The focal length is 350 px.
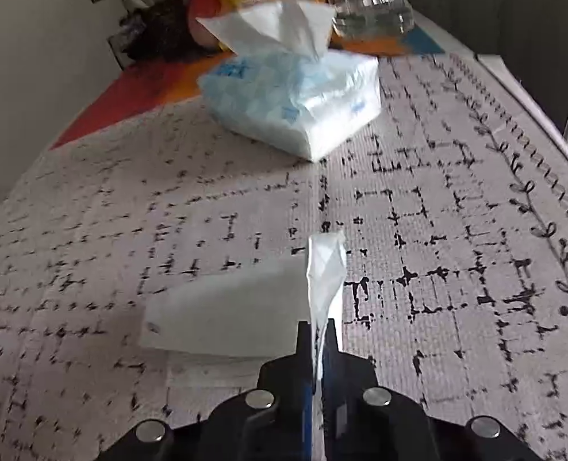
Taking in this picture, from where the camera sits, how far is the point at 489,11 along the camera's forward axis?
0.55 metres

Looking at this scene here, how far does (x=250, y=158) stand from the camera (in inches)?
11.17

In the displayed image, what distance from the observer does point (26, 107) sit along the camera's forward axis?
36.43 inches

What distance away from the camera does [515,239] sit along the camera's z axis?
0.552 feet

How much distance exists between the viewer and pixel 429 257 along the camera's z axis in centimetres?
17.7

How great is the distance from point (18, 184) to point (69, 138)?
0.378 feet

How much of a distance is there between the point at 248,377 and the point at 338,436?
3.81 inches

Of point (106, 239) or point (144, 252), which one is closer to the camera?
point (144, 252)

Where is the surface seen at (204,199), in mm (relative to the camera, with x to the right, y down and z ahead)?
(-60, -23, 263)

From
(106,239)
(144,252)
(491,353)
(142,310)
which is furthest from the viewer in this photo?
(106,239)

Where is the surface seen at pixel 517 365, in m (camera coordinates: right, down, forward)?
(0.103, 0.061, 0.124)

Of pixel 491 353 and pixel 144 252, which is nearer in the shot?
pixel 491 353

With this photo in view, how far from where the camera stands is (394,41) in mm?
415

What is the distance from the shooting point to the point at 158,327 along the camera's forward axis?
17.3 cm

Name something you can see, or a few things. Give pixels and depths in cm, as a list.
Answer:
- loose white tissue (242, 310): 16.5 cm
- blue tissue pack (294, 98): 23.7 cm
- patterned tablecloth (455, 247): 17.7 cm
- grey chair (512, 6): 49.3 cm

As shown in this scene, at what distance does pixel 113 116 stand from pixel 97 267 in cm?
33.6

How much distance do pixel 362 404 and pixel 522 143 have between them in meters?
0.24

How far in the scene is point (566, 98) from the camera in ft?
1.40
